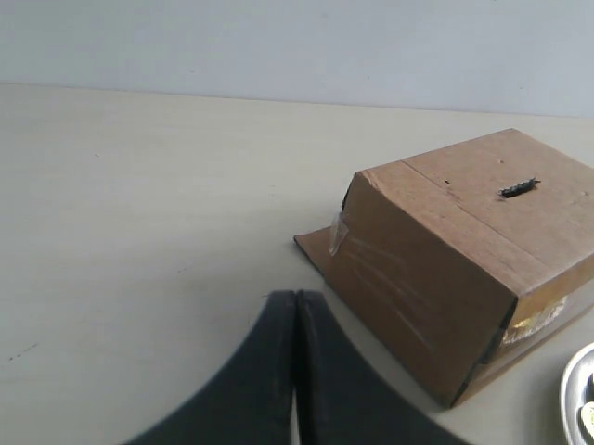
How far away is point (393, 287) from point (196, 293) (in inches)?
5.78

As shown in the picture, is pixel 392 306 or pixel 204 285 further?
pixel 204 285

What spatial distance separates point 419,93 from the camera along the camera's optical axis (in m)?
0.697

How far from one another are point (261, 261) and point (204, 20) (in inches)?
14.12

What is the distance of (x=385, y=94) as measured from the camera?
69.1 centimetres

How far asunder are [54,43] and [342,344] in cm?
62.5

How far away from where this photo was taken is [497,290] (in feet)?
0.782

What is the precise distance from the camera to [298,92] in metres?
0.669

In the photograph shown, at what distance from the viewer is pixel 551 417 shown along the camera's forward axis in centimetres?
29.7

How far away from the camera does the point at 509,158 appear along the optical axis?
0.361m

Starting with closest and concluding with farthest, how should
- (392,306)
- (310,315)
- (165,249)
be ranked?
(310,315), (392,306), (165,249)

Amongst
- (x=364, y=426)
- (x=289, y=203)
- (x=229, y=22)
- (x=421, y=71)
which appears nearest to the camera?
(x=364, y=426)

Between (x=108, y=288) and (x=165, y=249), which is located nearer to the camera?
(x=108, y=288)

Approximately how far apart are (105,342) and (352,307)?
0.175 meters

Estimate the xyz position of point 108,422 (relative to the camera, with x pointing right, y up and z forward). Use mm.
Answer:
(-106, -125, 261)

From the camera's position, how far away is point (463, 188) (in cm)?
31.2

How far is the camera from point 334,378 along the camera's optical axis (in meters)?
0.077

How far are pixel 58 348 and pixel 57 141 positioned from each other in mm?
283

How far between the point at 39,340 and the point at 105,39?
0.420m

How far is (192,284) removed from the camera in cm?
35.4

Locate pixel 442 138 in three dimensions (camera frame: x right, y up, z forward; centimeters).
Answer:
(20.1, 8.7, 62.9)

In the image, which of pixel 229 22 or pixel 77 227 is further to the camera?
pixel 229 22

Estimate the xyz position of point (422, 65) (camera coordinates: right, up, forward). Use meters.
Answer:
(0.186, 0.199, 0.669)
